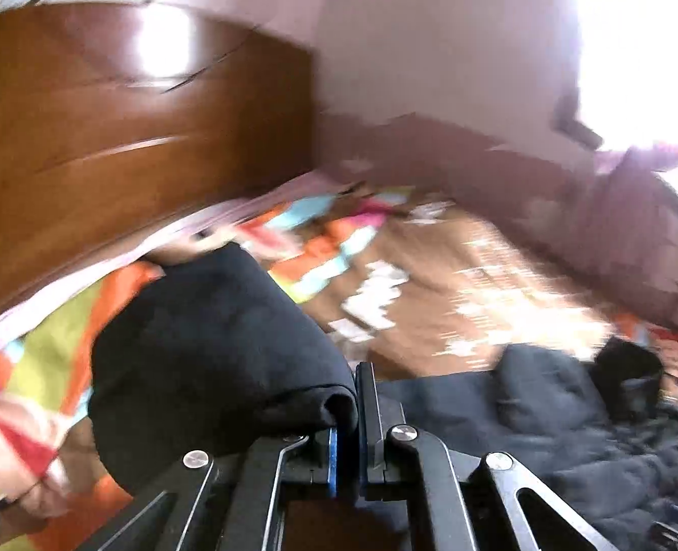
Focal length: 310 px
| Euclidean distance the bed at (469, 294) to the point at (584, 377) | 0.267 m |
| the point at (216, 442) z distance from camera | 0.086 m |
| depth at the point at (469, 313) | 0.468 m |
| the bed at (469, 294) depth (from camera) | 0.542 m |
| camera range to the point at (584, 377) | 0.320 m |
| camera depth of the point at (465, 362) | 0.367 m |
